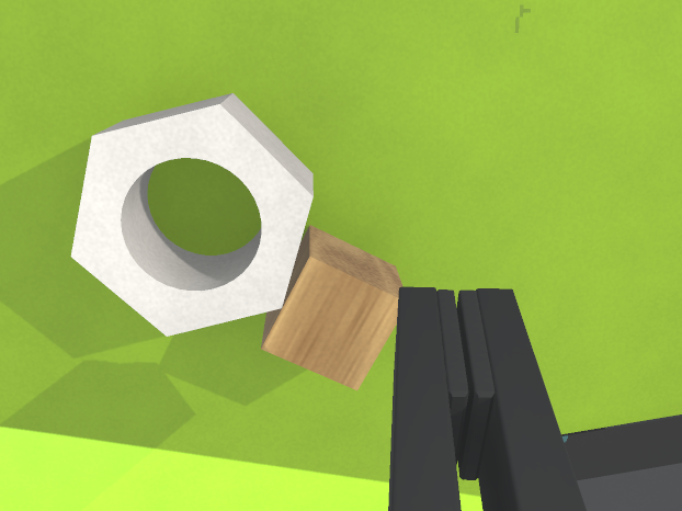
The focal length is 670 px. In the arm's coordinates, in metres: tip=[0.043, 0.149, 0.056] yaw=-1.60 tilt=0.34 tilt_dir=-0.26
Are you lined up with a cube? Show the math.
Cube: at (334, 309)
Spot straight below the gripper: (406, 236)
Error right in the picture ≈ -0.016 m
Error up in the picture ≈ -0.008 m
Picture right, in the arm's axes = (cos(yaw), sin(yaw)) = (cos(-1.60), sin(-1.60)) = (-0.029, -1.000)
Picture up, in the arm's axes = (-sin(yaw), cos(yaw)) = (1.000, -0.029)
Move = error right · picture right + error up · picture up = -0.016 · (-0.029, -1.000) + (-0.008) · (1.000, -0.029) = (-0.008, 0.016) m
Goal = tip + move = (0.043, 0.149) + (-0.008, 0.016) = (0.035, 0.165) m
Distance to move = √((-0.008)² + 0.016²) = 0.018 m
Lined up (within 0.02 m)? 0.018 < 0.02, so yes
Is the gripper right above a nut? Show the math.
Nut: at (155, 260)
Spot straight below the gripper: (406, 236)
Error right in the picture ≈ -0.050 m
Error up in the picture ≈ 0.000 m
Picture right, in the arm's axes = (cos(yaw), sin(yaw)) = (cos(-1.60), sin(-1.60)) = (-0.029, -1.000)
Picture up, in the arm's axes = (-sin(yaw), cos(yaw)) = (1.000, -0.029)
Move = error right · picture right + error up · picture up = -0.050 · (-0.029, -1.000) + 0.000 · (1.000, -0.029) = (0.001, 0.050) m
Goal = tip + move = (0.043, 0.149) + (0.001, 0.050) = (0.044, 0.199) m
Distance to move = √(0.001² + 0.050²) = 0.050 m
Lined up (within 0.02 m)? 0.050 ≥ 0.02, so no
